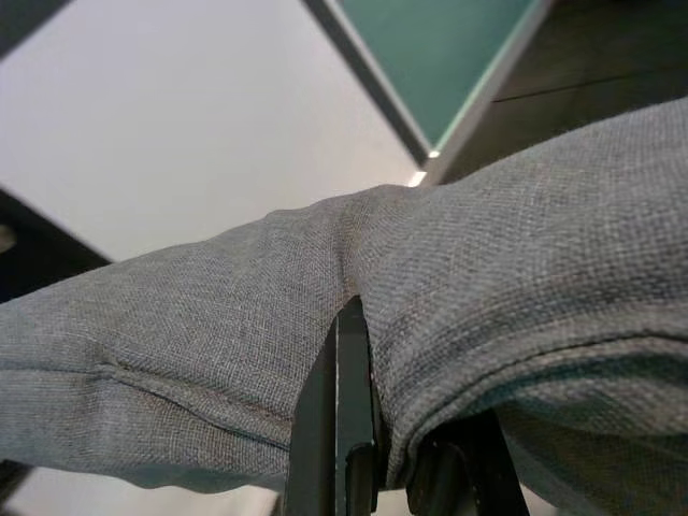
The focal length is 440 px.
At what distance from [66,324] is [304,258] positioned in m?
0.07

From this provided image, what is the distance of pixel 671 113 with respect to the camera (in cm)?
7.2

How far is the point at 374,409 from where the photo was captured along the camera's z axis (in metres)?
0.07

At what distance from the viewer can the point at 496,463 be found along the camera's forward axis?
0.06 meters

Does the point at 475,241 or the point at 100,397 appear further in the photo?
the point at 100,397

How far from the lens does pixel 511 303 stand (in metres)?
0.06

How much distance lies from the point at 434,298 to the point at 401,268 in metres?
0.01

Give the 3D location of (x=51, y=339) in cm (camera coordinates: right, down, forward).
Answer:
(-8.6, 2.5, 12.7)

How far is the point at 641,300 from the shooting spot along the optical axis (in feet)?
0.19

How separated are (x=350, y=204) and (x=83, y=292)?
92 millimetres

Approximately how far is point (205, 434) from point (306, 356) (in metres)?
0.03

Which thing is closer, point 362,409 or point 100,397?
point 362,409

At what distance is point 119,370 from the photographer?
11.6 cm

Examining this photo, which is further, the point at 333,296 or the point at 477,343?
the point at 333,296

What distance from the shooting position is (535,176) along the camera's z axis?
7.3cm

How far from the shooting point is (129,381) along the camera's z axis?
11.3 centimetres

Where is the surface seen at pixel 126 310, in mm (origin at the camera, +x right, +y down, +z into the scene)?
(-64, 16, 129)
